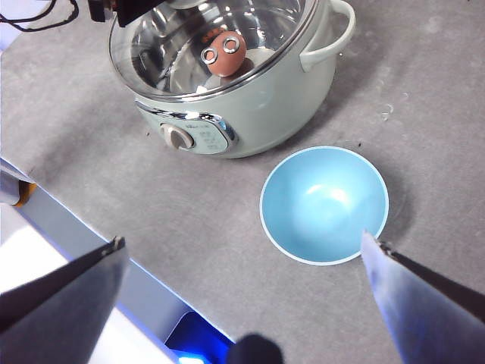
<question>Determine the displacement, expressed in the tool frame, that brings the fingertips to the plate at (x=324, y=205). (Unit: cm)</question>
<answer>right by 8.4 centimeters, down by 8.8 centimeters, forward by 22.3 centimeters</answer>
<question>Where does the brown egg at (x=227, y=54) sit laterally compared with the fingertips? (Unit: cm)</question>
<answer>left by 2.3 centimeters</answer>
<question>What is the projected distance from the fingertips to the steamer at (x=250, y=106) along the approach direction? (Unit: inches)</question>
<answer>about 8.7 inches</answer>
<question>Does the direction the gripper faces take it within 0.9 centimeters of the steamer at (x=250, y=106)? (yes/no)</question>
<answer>no</answer>
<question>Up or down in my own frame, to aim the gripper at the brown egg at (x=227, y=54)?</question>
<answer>up</answer>
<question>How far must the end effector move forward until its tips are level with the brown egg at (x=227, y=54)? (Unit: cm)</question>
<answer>about 31.1 centimeters</answer>
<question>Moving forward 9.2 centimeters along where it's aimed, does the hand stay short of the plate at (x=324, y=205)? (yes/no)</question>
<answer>yes</answer>
